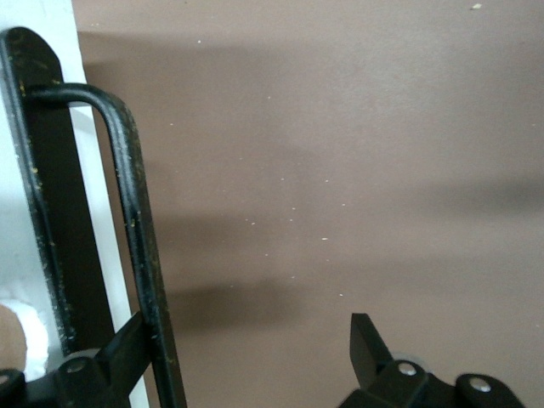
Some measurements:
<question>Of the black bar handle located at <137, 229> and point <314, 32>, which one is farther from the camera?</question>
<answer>point <314, 32></answer>
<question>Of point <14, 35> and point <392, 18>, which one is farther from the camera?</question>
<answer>point <392, 18></answer>
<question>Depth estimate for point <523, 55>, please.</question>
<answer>around 0.255 metres</answer>
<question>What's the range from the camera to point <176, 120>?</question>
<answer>around 0.275 metres</answer>
